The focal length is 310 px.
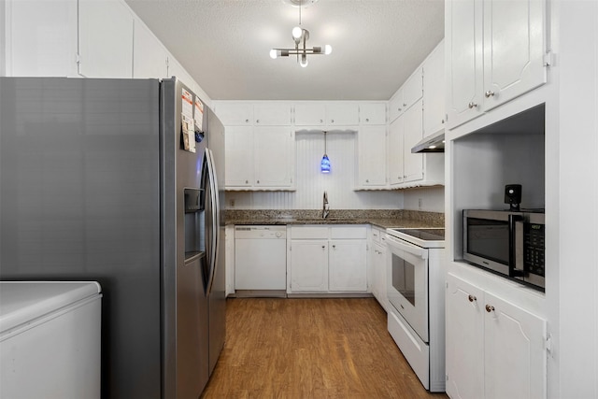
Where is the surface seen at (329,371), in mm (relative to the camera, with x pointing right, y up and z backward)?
(210, -1188, -2174)

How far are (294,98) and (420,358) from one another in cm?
321

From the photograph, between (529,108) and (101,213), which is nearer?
(529,108)

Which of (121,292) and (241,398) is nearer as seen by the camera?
(121,292)

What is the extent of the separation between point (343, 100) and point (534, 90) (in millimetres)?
3231

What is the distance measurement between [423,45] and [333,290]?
274 cm

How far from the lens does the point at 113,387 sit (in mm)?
1415

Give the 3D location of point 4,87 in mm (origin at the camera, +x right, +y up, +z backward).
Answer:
(-1281, 487, -1367)

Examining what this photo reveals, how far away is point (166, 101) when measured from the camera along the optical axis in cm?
143

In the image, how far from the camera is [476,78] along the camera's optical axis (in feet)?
4.69

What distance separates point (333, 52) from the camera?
2.80 metres

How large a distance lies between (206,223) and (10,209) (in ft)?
2.81

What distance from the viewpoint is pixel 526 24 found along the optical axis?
109 centimetres

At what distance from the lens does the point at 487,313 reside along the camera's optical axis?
1359 millimetres

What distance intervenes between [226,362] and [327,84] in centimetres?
292

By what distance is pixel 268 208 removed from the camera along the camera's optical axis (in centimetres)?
451

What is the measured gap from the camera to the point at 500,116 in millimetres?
1252

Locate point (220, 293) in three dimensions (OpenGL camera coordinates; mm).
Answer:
(-563, -681, -2270)

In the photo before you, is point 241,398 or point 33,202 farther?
point 241,398

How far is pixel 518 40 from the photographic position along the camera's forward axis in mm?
1127

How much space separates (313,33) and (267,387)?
2.59 metres

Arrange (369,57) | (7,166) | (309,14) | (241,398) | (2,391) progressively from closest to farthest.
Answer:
(2,391), (7,166), (241,398), (309,14), (369,57)

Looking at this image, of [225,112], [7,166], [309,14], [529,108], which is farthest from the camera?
[225,112]
